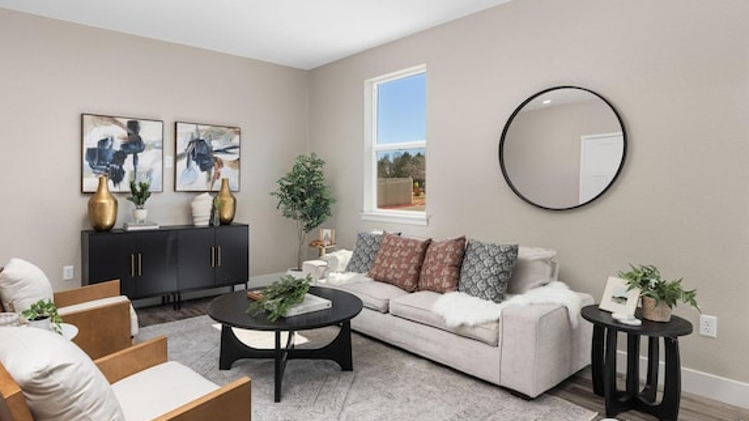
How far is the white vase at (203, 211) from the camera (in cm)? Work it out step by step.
Opposite edges: (201, 193), (201, 226)
Actual span ≈ 33.1 cm
Apparent span = 226 − 193 = 33 px
Focal length ≈ 460 px
Distance from the camera = focal length × actual span ÷ apparent span = 460 × 33.1 ÷ 33 = 461.4 cm
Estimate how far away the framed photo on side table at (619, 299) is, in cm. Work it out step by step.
Opposite edges: (603, 290), (639, 301)
Actual span ≈ 20.1 cm
Apparent span = √((639 − 603)² + (301 − 290)²) = 38 px
Distance from the camera = focal length × actual span ÷ apparent span = 460 × 20.1 ÷ 38 = 243.3 cm
